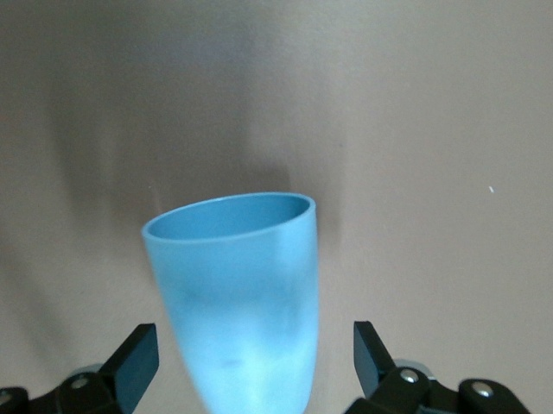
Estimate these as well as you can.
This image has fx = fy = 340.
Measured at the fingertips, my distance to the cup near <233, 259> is 5.2 centimeters.
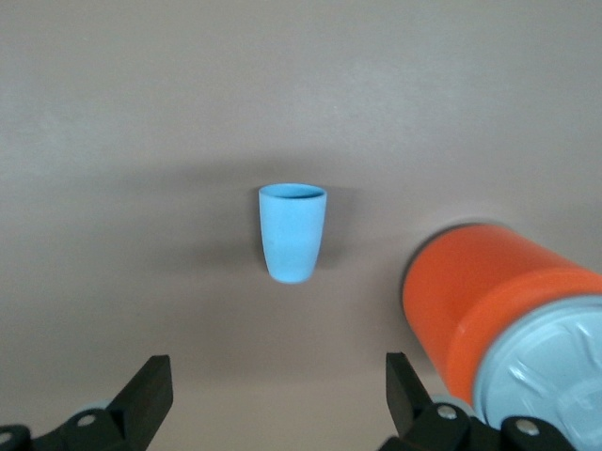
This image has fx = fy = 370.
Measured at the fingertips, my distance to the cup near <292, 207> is 23.5 centimeters.
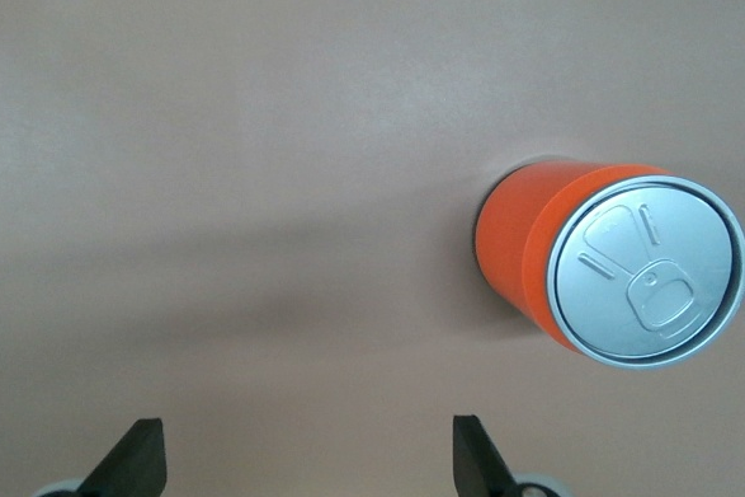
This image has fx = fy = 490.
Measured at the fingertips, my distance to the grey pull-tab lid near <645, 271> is 35.5 centimeters.
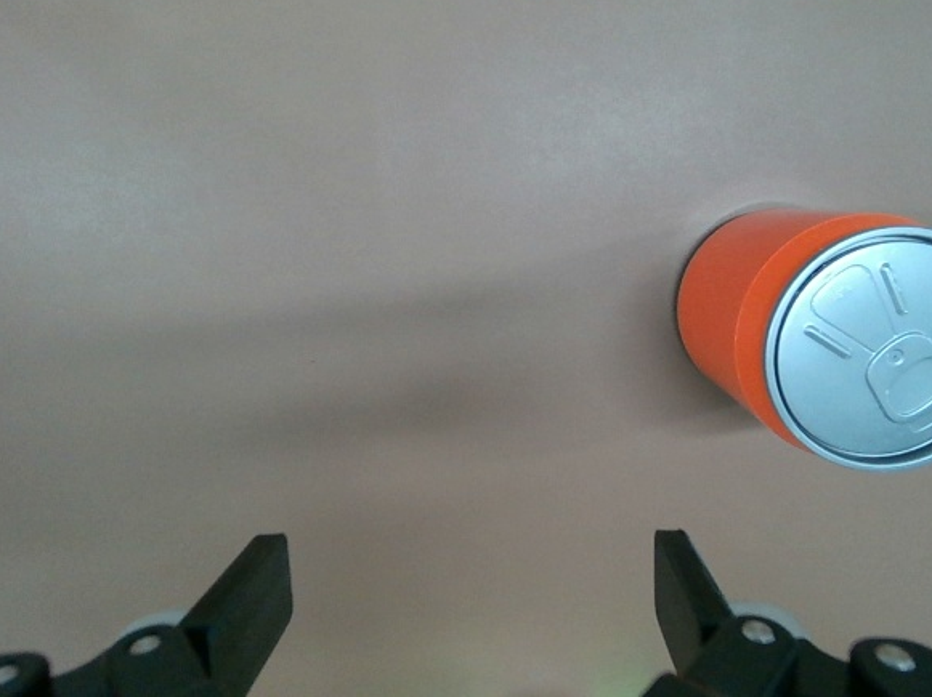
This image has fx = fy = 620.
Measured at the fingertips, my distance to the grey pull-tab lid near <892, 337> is 35.4 centimeters.
